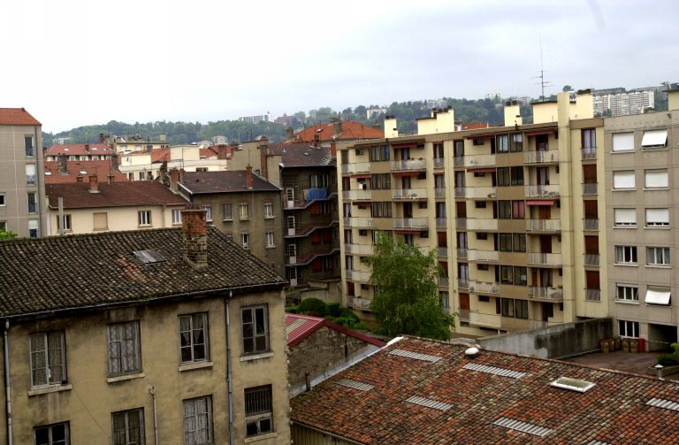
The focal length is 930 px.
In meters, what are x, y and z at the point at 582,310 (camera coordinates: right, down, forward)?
(19.00, 6.92, 72.62)

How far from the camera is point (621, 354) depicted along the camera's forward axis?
2699 inches

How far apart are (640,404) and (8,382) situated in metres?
20.8

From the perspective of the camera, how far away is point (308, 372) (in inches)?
1575

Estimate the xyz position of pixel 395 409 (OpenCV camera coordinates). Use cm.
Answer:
(214, 710, 3531)

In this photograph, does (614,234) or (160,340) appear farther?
(614,234)

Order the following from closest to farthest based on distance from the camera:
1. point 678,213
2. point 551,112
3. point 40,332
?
point 40,332 < point 678,213 < point 551,112

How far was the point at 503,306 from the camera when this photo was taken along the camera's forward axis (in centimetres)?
7744

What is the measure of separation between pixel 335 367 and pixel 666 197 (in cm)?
3651

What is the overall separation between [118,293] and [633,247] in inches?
1889

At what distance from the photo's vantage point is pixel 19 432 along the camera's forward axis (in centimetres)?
2967

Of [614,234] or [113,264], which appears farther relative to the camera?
[614,234]

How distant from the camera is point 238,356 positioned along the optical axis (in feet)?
111

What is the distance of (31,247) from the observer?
33.7 meters

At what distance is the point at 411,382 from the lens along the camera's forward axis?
37.2 meters

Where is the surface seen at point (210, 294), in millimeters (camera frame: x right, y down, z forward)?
(-4601, 2562, 33188)

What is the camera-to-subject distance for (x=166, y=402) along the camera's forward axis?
32.4 m

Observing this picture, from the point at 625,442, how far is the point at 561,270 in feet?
148

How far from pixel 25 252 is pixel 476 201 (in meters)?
52.2

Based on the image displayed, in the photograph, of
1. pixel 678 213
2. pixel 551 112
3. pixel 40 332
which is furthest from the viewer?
pixel 551 112

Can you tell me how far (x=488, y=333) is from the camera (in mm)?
79188

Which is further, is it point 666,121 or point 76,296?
point 666,121

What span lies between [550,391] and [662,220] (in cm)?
3825
